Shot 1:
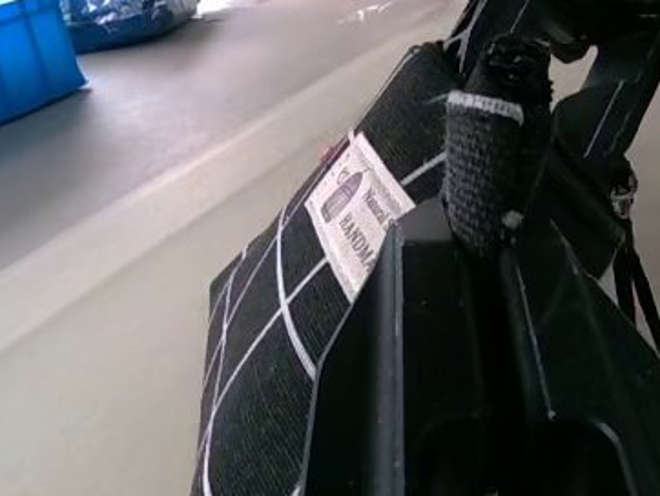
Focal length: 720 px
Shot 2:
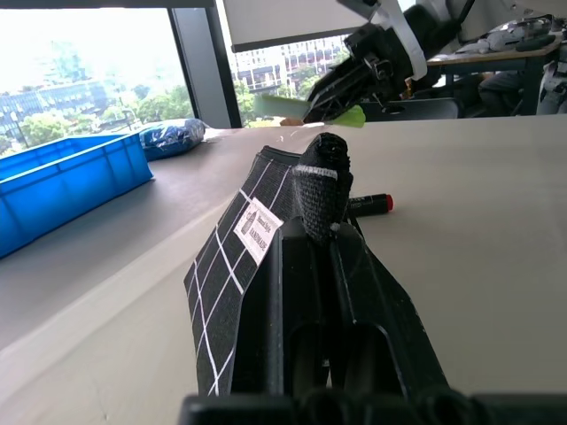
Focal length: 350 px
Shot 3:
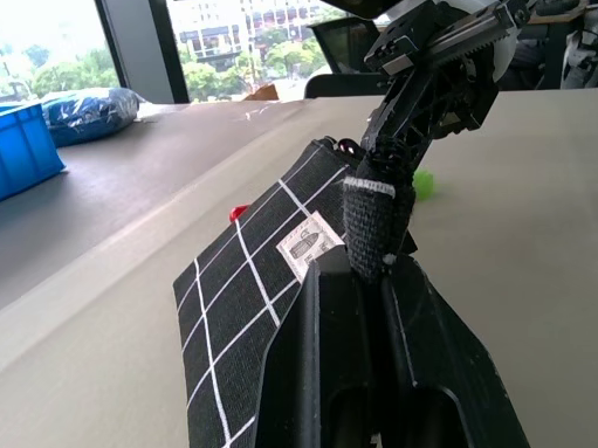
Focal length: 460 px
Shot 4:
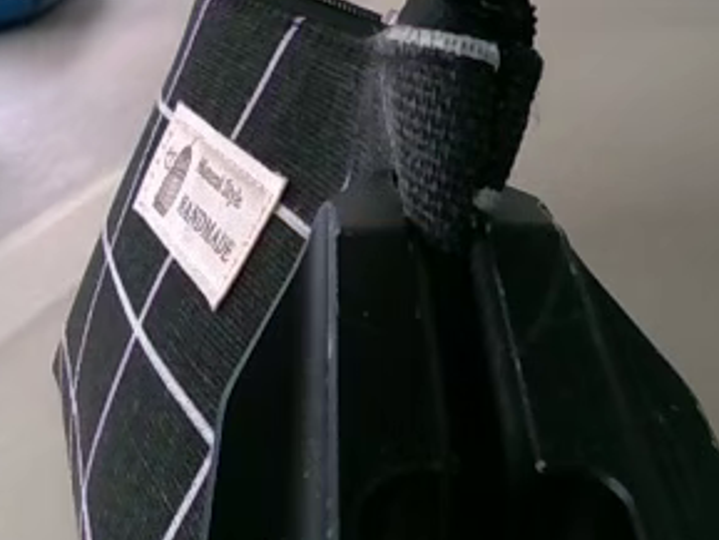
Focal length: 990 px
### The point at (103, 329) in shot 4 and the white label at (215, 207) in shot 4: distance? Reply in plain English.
They're about 0.047 metres apart.

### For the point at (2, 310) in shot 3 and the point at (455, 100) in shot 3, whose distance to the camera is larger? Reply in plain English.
The point at (2, 310) in shot 3.

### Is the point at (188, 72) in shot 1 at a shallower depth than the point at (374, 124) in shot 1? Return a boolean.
false

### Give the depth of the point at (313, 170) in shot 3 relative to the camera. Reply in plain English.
Maybe 0.199 metres.

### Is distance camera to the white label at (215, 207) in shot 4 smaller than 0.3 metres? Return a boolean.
true

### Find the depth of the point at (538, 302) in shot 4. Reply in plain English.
0.072 metres, roughly.

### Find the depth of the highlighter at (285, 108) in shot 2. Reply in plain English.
Its depth is about 0.347 metres.

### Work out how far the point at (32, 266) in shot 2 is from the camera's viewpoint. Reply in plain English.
Depth: 0.368 metres.

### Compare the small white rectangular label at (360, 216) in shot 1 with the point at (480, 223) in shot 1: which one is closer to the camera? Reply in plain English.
That's the point at (480, 223) in shot 1.

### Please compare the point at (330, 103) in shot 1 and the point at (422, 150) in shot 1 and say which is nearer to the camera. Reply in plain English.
The point at (422, 150) in shot 1 is closer.

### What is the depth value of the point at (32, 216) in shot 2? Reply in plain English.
I'd say 0.423 metres.

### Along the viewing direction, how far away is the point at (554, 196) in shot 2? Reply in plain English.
Roughly 0.302 metres.

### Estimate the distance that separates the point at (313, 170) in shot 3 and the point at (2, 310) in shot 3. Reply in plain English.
Looks like 0.225 metres.

